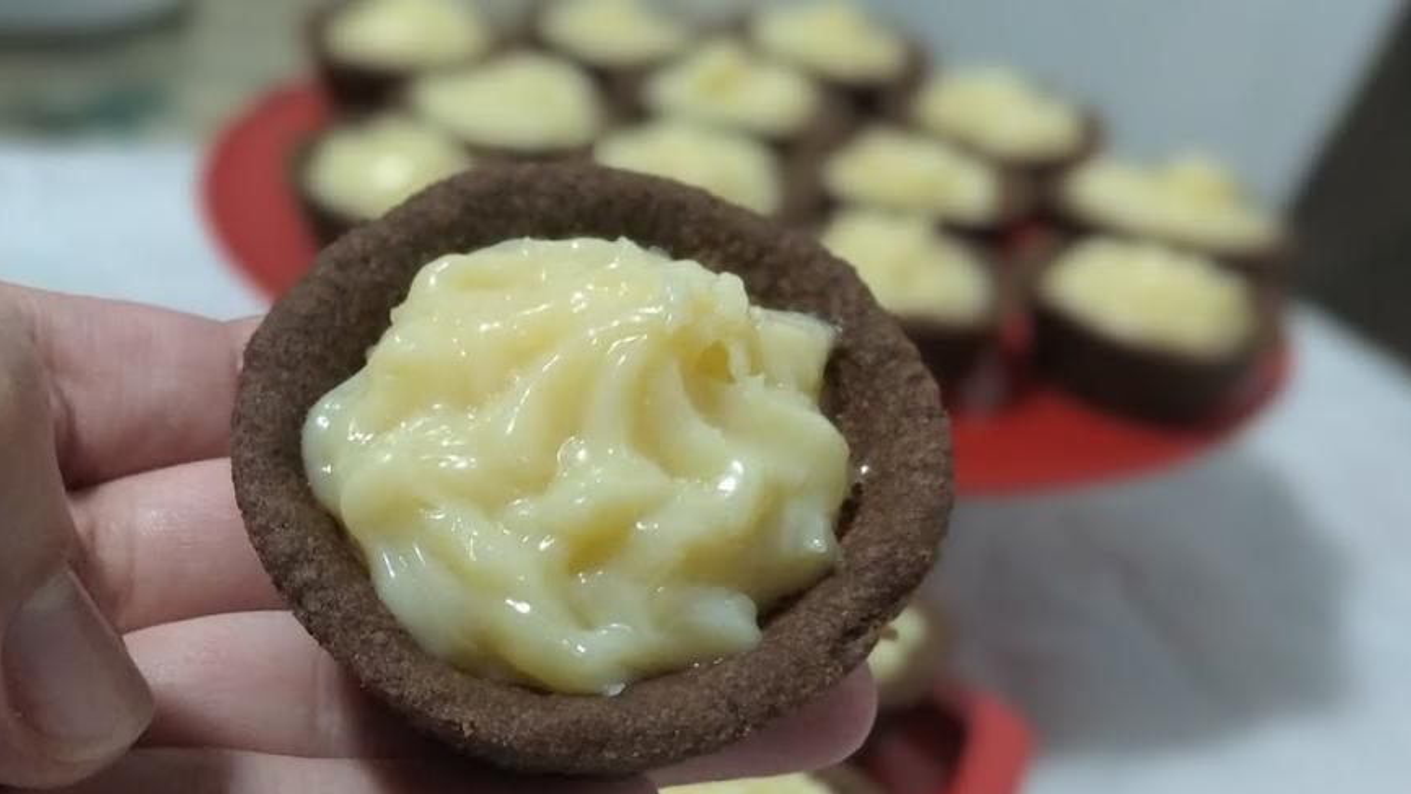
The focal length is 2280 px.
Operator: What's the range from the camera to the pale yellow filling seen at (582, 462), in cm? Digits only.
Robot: 19.1
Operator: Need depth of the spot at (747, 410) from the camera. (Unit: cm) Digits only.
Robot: 19.5
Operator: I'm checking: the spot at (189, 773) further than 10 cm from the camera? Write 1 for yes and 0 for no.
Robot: 1
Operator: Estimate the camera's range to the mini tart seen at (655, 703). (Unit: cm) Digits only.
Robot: 18.4
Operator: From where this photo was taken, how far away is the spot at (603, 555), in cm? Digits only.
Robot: 19.0
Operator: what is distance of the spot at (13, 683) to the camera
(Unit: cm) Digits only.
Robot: 17.7
